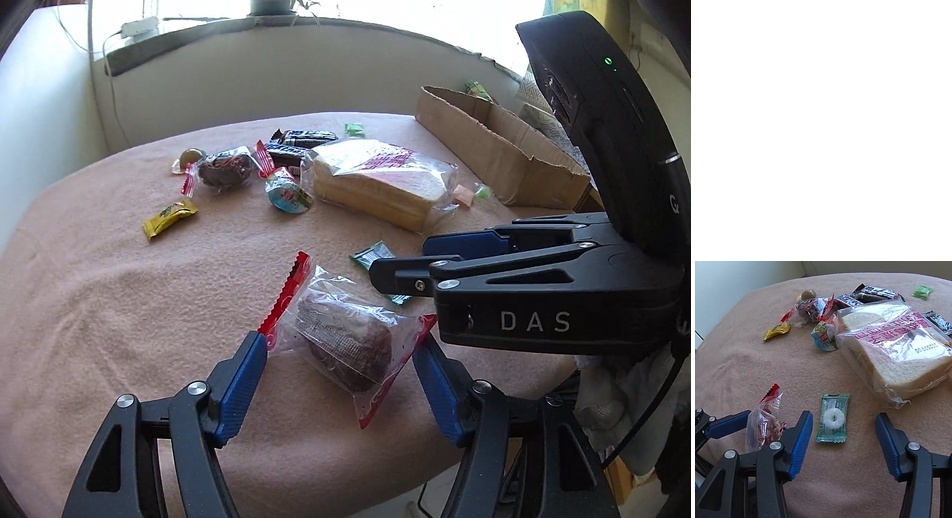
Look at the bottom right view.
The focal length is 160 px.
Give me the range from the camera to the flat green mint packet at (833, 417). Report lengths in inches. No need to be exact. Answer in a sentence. The estimated depth of the flat green mint packet at (833, 417) from the camera is 5in.
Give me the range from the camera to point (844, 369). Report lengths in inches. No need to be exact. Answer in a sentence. The estimated depth of point (844, 369) from the camera is 6in.
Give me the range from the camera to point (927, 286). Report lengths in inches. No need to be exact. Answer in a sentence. The estimated depth of point (927, 286) from the camera is 7in.
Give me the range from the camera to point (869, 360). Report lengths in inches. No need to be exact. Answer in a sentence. The estimated depth of point (869, 360) from the camera is 4in.
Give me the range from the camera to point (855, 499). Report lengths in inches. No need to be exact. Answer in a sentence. The estimated depth of point (855, 499) from the camera is 4in.
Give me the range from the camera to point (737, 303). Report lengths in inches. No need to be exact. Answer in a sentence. The estimated depth of point (737, 303) from the camera is 17in.
